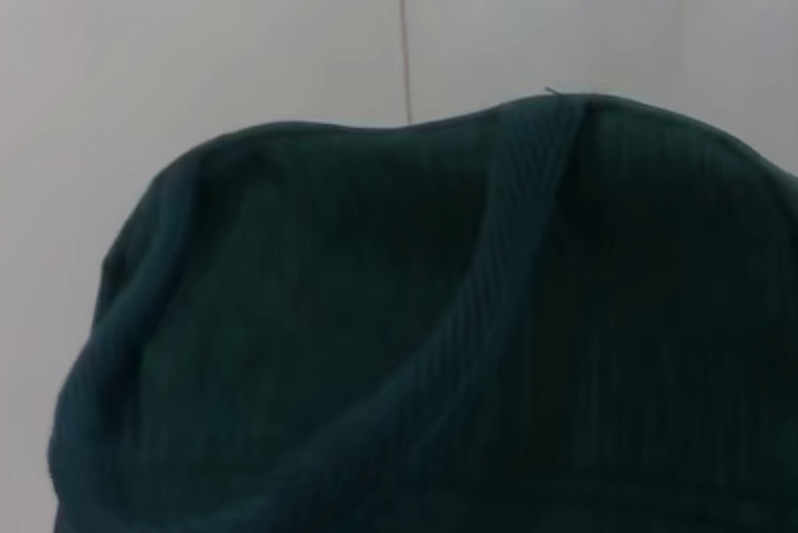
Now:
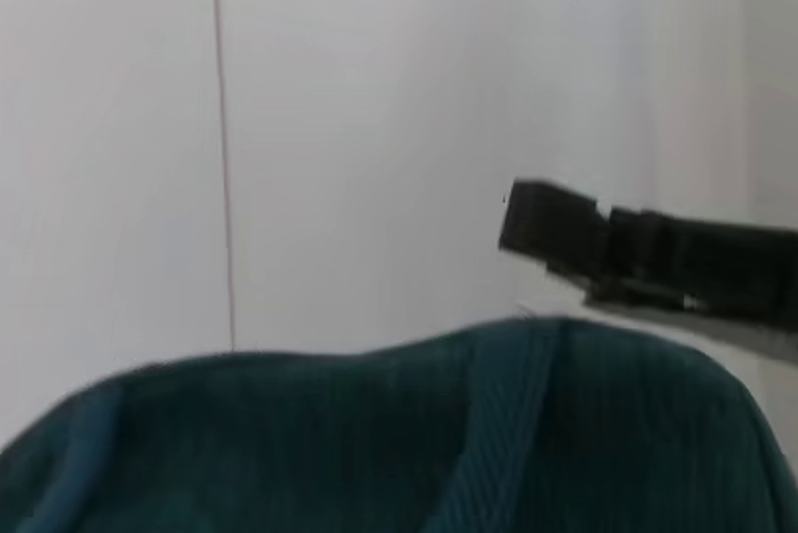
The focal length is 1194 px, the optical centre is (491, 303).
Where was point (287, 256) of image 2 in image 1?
[463, 82]
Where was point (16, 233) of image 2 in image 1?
[221, 58]
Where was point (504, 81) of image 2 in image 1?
out of view
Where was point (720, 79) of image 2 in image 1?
out of view
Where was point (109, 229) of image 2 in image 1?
[300, 55]
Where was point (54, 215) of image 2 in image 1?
[252, 42]
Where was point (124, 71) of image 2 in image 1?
out of view
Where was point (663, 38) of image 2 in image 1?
out of view
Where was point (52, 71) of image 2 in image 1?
out of view
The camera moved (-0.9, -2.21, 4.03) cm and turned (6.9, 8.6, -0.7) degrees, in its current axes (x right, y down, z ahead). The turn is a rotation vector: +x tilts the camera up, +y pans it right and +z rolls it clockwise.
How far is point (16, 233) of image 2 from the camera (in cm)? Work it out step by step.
Same point in image 1: (221, 58)
Lens distortion: small
Without the rotation = (221, 58) rotated by (-6.9, -8.6, 0.7) degrees = (33, 193)
Disparity in y = 193 - 233 = -40 px
Pixels from centre = 193 - 303 = -110 px
Depth = (focal length * move down - pixels from centre * move ahead) / disparity = (1194 * (-2.21) - (-110) * 4.03) / (-40) = (-2638.74 - (-443.3)) / (-40) = -2195.44 / (-40) = 54.9 cm
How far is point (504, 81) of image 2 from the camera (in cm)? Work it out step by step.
Same point in image 1: out of view, so can't triangulate
Depth by eye ≈ 100.3 cm
